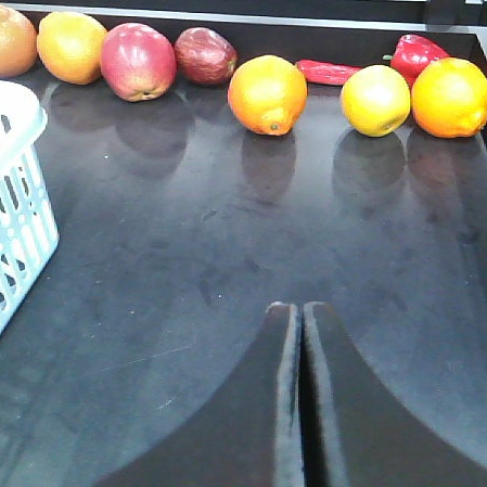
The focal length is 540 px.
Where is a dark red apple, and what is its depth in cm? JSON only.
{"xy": [206, 58], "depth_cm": 70.8}
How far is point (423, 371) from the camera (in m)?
0.422
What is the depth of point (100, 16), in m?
0.754
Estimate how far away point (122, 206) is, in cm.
56.0
